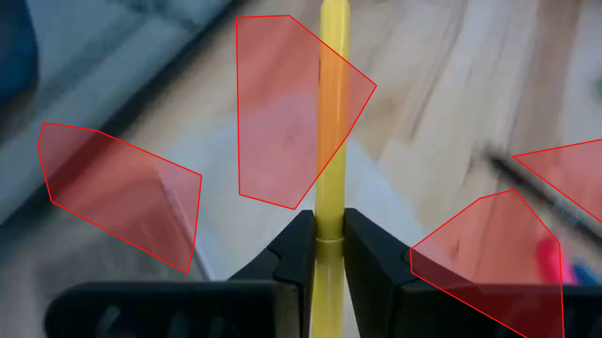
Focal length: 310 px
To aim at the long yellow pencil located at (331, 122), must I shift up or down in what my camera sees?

up

